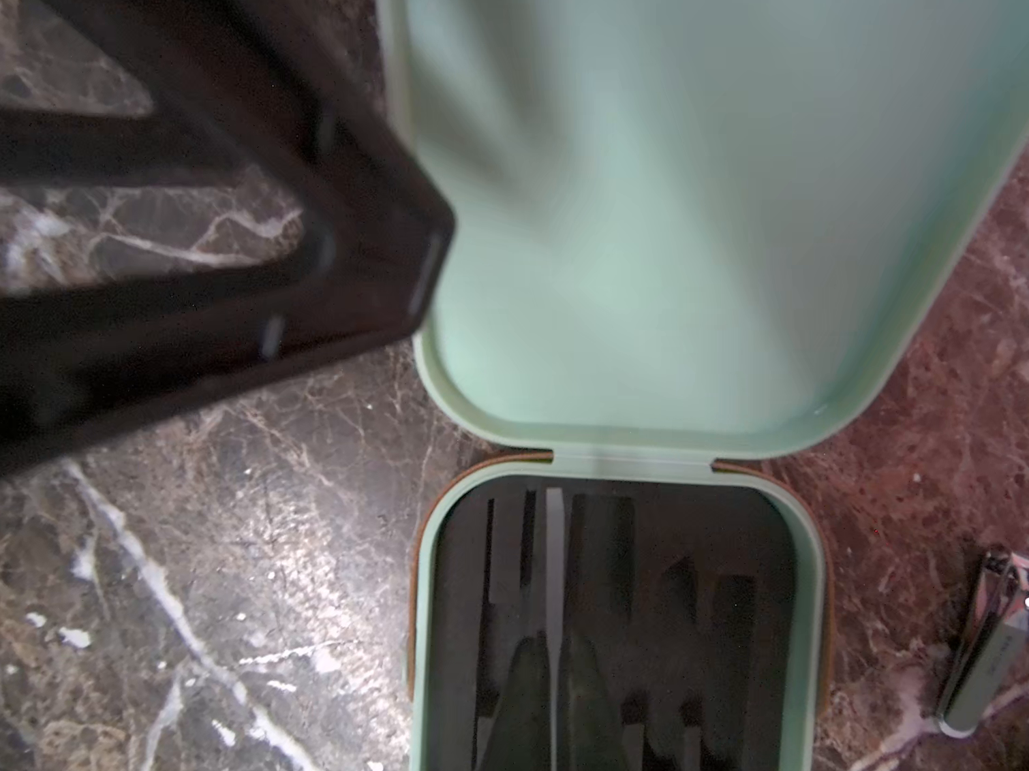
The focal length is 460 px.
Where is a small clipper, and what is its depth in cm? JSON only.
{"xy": [1012, 590], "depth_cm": 13.5}
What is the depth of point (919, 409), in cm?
14.2
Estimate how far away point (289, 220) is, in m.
0.130
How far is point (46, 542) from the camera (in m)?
0.130
